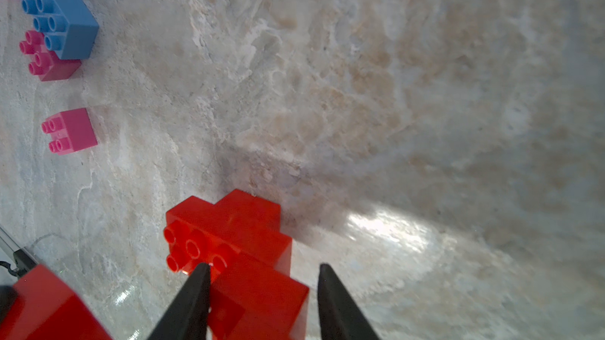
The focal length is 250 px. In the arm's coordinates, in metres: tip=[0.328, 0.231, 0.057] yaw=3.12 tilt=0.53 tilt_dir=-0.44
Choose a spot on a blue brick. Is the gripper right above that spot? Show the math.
Blue brick: pixel (54, 4)
Going straight down, the gripper lands at: (270, 277)
Error right in the image ≈ -0.173 m
Error up in the image ≈ 0.107 m
Image right, in the arm's axes = (cos(yaw), sin(yaw)) = (cos(3.12), sin(3.12)) = (-1.000, 0.022)
Image up, in the arm's axes = (-sin(yaw), cos(yaw)) = (-0.022, -1.000)
Move = error right × image right + error up × image up = -0.173 × (-1.000, 0.022) + 0.107 × (-0.022, -1.000) = (0.171, -0.111) m
New position = tip + move = (0.328, 0.231) + (0.171, -0.111) = (0.499, 0.120) m
Length of the move = √(0.171² + (-0.111)²) = 0.204 m
Lined up (within 0.02 m)? 0.204 ≥ 0.02, so no
